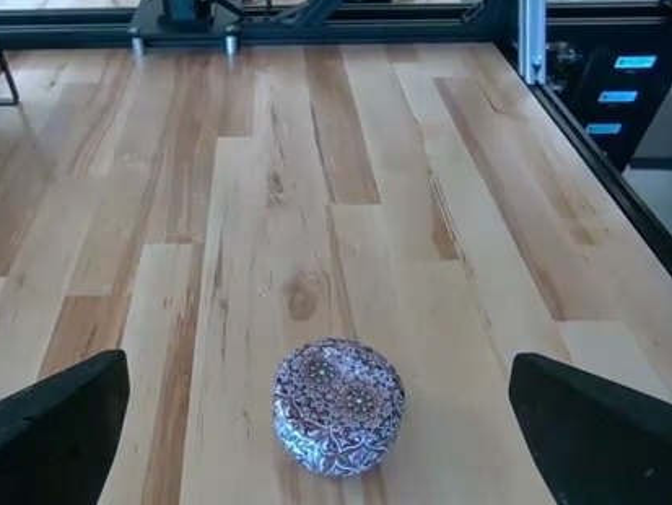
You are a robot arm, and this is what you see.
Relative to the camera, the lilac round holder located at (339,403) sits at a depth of 24.2 centimeters.
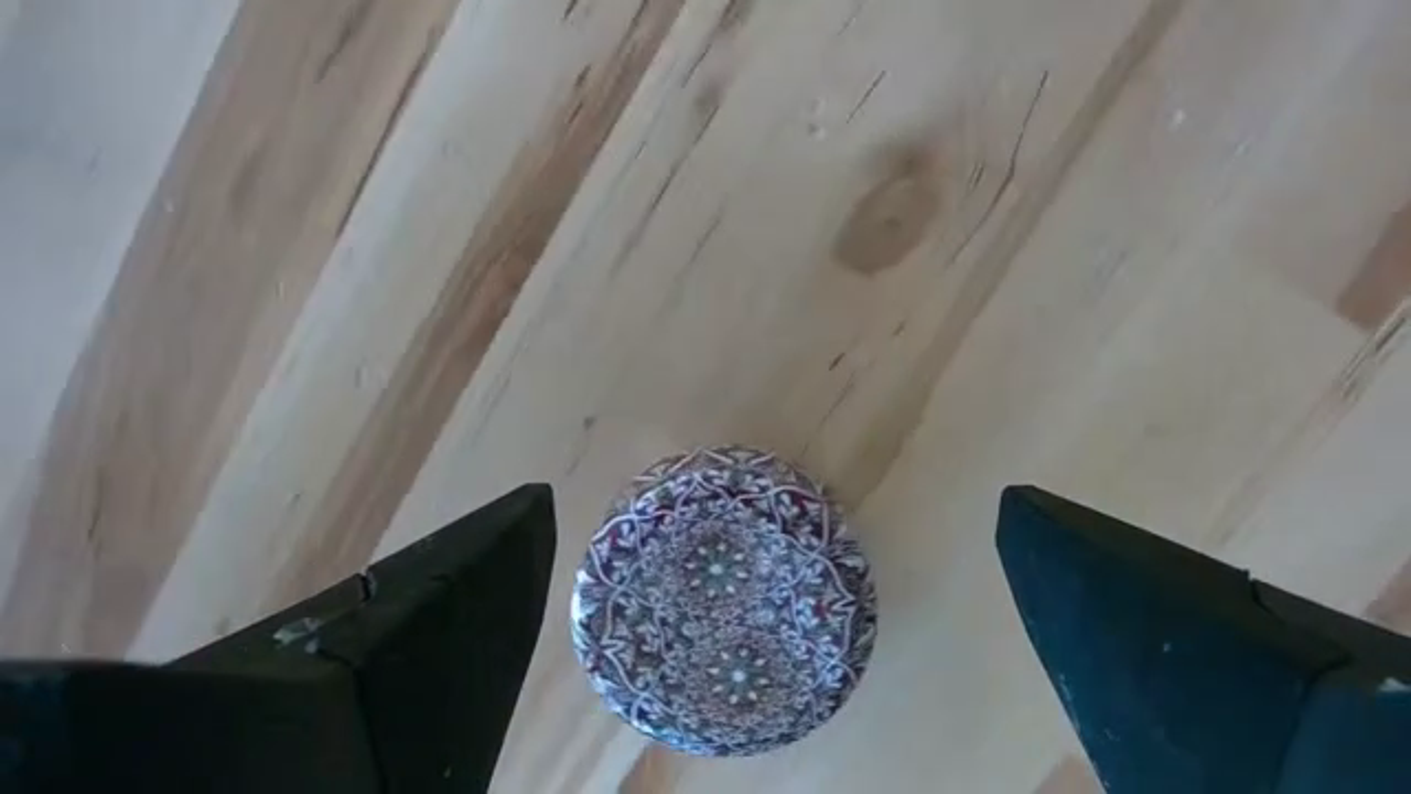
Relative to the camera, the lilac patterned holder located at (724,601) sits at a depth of 14.2 centimeters.
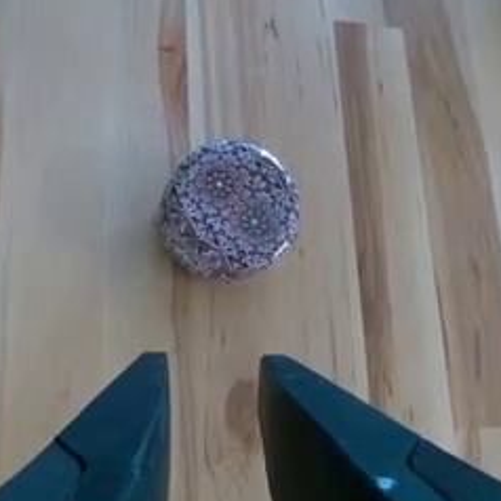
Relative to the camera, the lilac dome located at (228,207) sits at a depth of 30.6 centimeters.
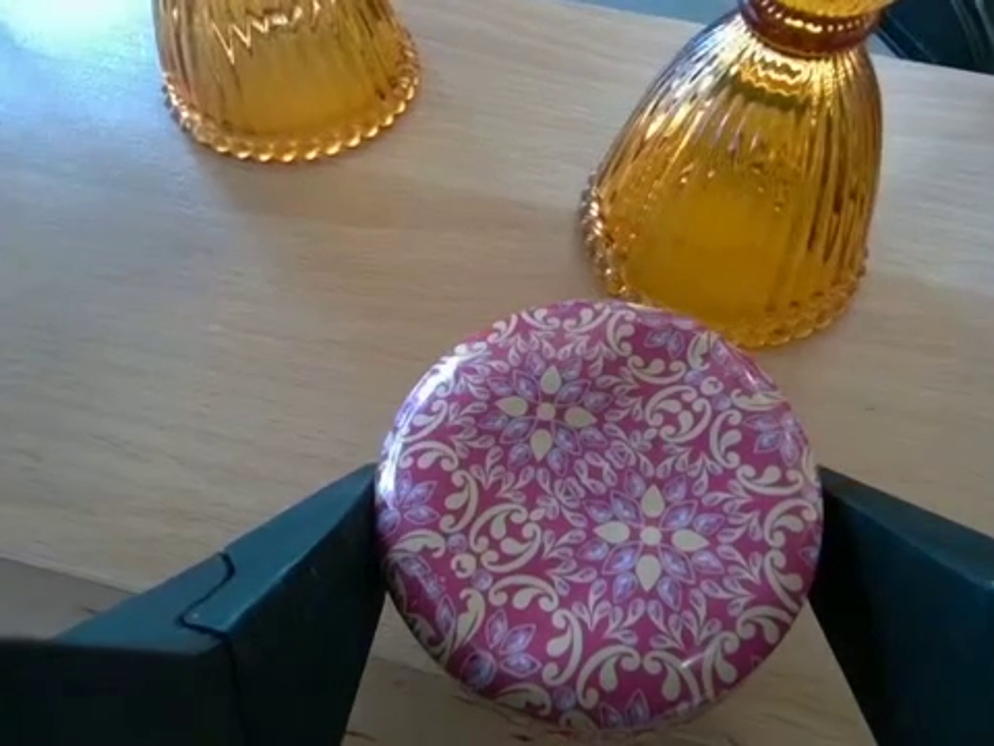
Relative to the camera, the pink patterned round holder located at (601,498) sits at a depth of 8.6 centimeters.
